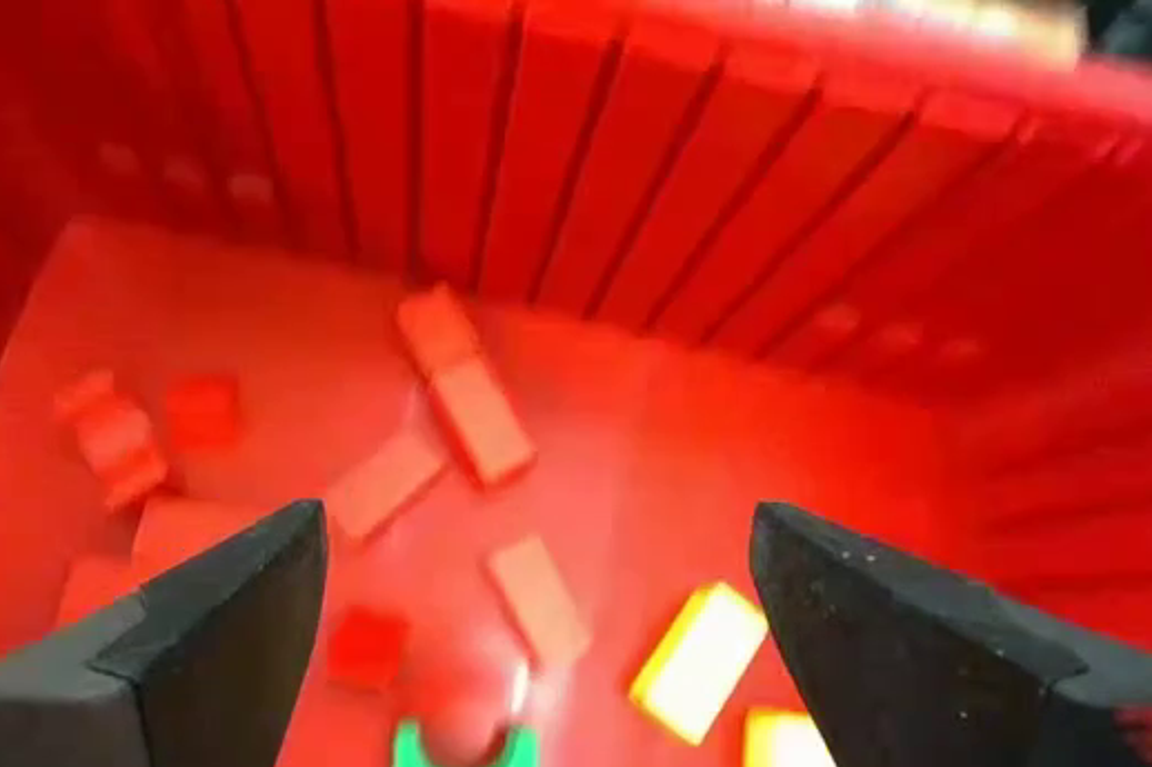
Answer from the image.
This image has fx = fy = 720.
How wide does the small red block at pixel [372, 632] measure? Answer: 0.033 m.
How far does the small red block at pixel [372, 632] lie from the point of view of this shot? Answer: 0.324 m.
